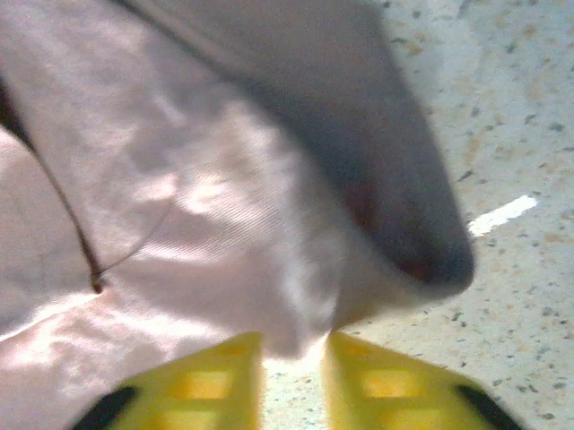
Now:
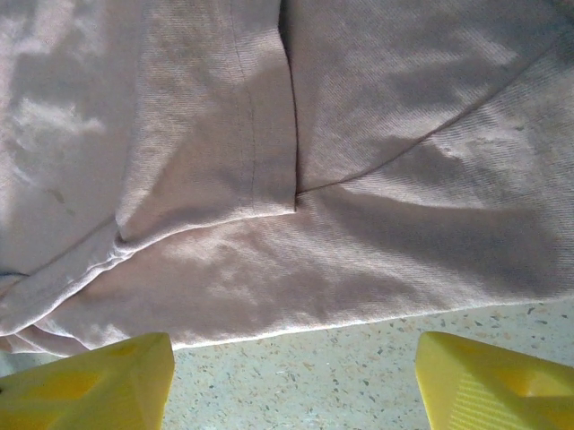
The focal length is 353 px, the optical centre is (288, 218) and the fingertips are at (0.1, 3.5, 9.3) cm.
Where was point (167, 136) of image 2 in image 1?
out of view
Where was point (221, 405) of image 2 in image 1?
out of view
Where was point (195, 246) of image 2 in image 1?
[28, 352]
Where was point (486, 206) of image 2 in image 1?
[244, 256]
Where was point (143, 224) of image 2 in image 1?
out of view
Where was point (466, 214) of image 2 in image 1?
[234, 266]
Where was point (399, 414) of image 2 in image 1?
out of view
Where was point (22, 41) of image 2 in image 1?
out of view
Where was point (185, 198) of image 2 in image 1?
out of view
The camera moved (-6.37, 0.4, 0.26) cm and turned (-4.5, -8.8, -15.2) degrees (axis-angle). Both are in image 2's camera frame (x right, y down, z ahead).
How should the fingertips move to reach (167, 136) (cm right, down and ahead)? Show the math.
Same point in image 1: out of view, so can't triangulate
Estimated depth ≈ 17.1 cm
Right of the camera = (x - centre x) × depth / focal length = (167 - 288) × 17.1 / 353 = -5.9 cm
Down from the camera = (y - centre y) × depth / focal length = (136 - 218) × 17.1 / 353 = -4.0 cm
Offset = (right, down, depth) - fingertips = (-5.9, -4.0, 17.1) - (0.1, 3.5, 9.3) = (-6.0, -7.5, 7.8) cm
If I closed now, would that point be between the fingertips? no
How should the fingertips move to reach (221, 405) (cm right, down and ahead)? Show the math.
Same point in image 1: out of view, so can't triangulate
Estimated depth ≈ 25.5 cm
Right of the camera ≈ -4.9 cm
Down from the camera ≈ 13.7 cm
Offset = (right, down, depth) - fingertips = (-4.9, 13.7, 25.5) - (0.1, 3.5, 9.3) = (-5.0, 10.2, 16.2) cm
If I closed now, would that point be between the fingertips? no
